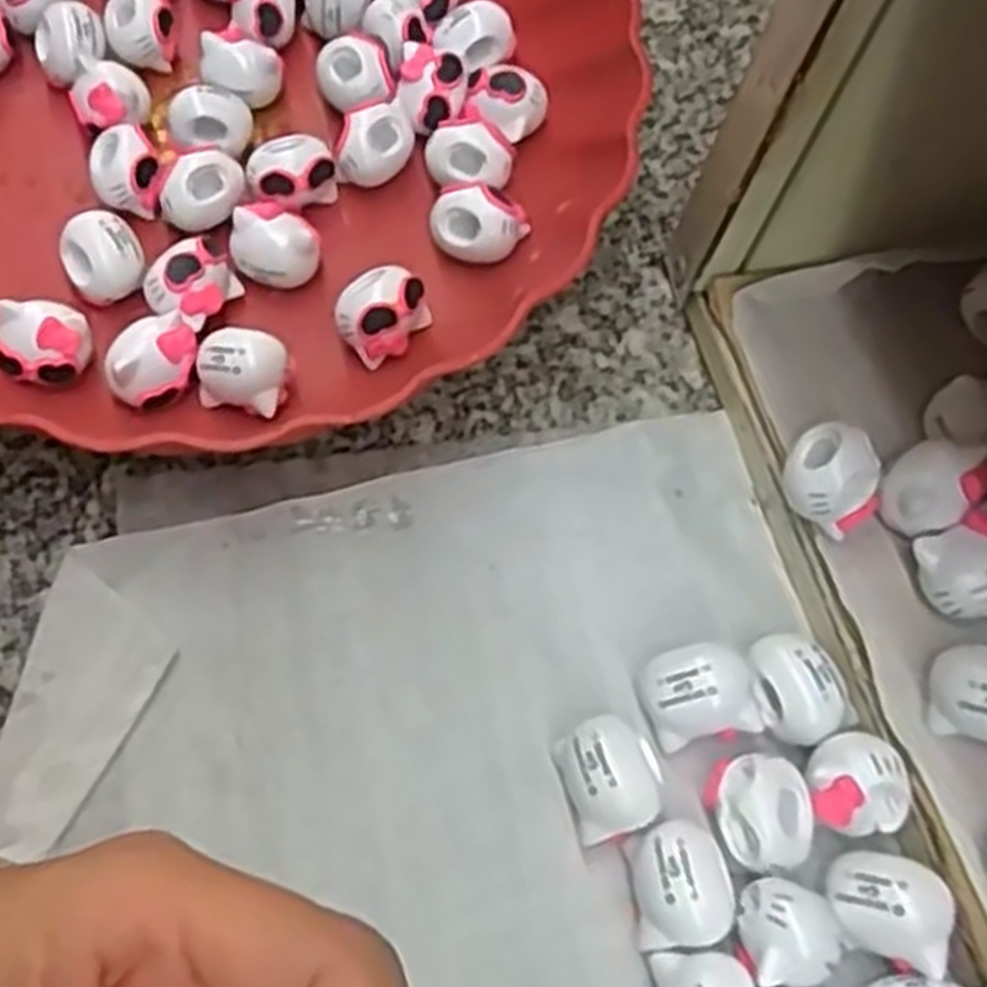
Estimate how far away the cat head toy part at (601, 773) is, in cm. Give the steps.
Opposite edges: (592, 717), (629, 836)
Actual size ≈ 2.8 cm
Apparent size = √((629 − 592)² + (836 − 717)²) = 125 px
Focal length ≈ 1140 px
Distance from the camera = focal length × actual size ÷ apparent size = 1140 × 2.8 ÷ 125 = 25.5 cm
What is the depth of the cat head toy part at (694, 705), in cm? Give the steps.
Opposite edges: (641, 706), (755, 679)
Actual size ≈ 2.7 cm
Apparent size = √((755 − 641)² + (706 − 679)²) = 117 px
Distance from the camera = focal length × actual size ÷ apparent size = 1140 × 2.7 ÷ 117 = 26.3 cm
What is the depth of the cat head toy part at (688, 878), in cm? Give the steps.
Opposite edges: (683, 820), (683, 951)
Actual size ≈ 2.9 cm
Apparent size = 951 − 820 = 131 px
Distance from the camera = focal length × actual size ÷ apparent size = 1140 × 2.9 ÷ 131 = 25.2 cm
